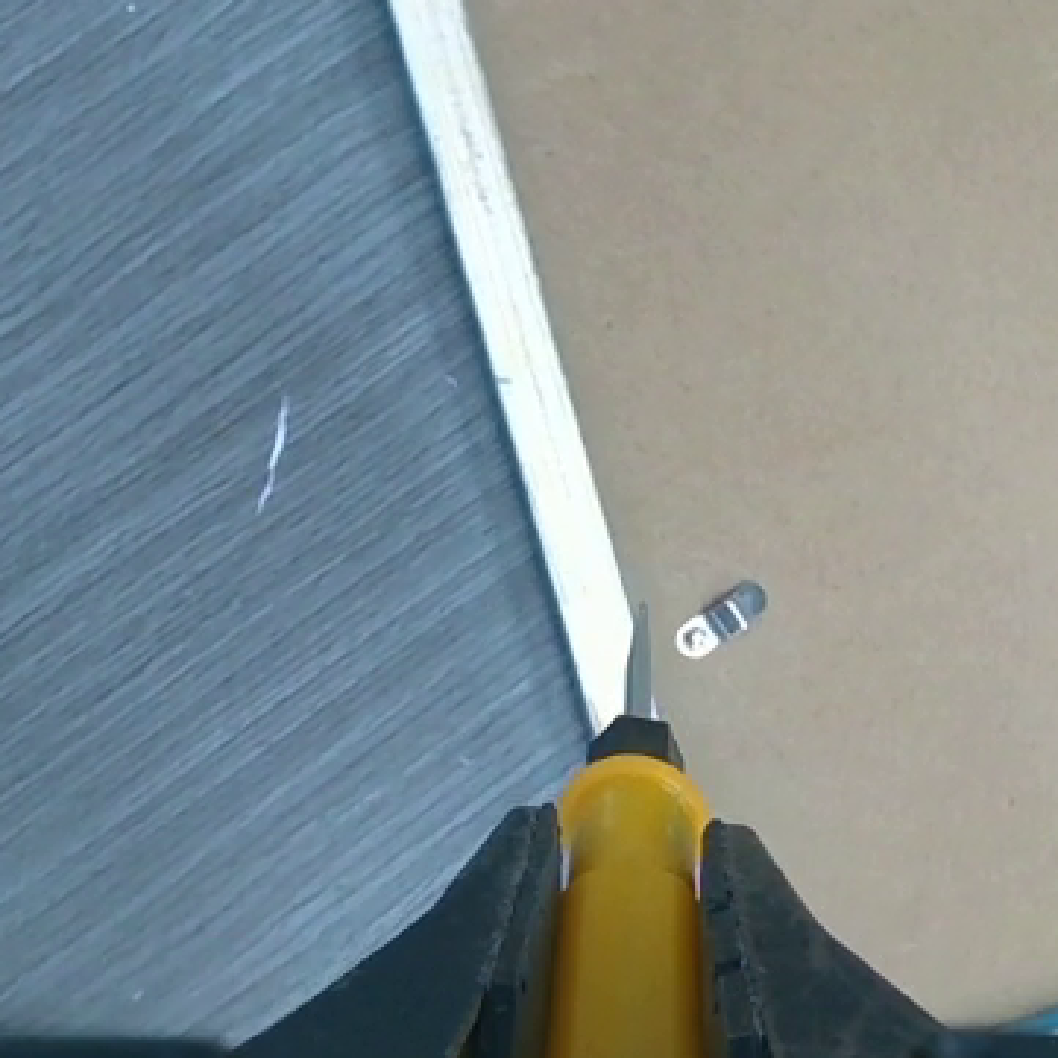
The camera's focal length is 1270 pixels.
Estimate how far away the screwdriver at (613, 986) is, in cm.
9.2
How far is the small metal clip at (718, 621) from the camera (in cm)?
29.6
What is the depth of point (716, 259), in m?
0.279
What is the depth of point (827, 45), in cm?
27.5
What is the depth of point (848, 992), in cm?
8.9
